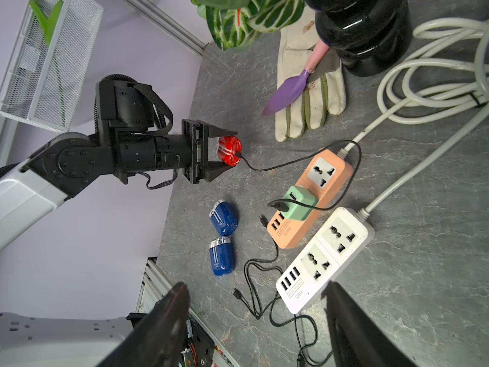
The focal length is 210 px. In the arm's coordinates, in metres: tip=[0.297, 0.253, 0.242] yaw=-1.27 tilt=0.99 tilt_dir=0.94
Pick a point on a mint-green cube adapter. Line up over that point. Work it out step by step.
Mint-green cube adapter: pixel (304, 195)
Spot straight below the gripper: (379, 261)
Offset right in the picture ≈ -0.061 m
Offset up in the picture ≈ 0.077 m
Picture right, in the arm's axes = (cos(yaw), sin(yaw)) = (cos(-1.27), sin(-1.27)) = (0.296, -0.955)
Picture up, in the arm's axes = (-sin(yaw), cos(yaw)) = (0.955, 0.296)
Move = offset right × picture right + offset up × picture up = -0.061 × (0.296, -0.955) + 0.077 × (0.955, 0.296) = (0.055, 0.081) m
Target = tip + move = (0.297, 0.253) + (0.055, 0.081) = (0.352, 0.334) m
Distance to move = √(0.055² + 0.081²) = 0.098 m
Lined up already (within 0.02 m)? 0.098 ≥ 0.02, so no
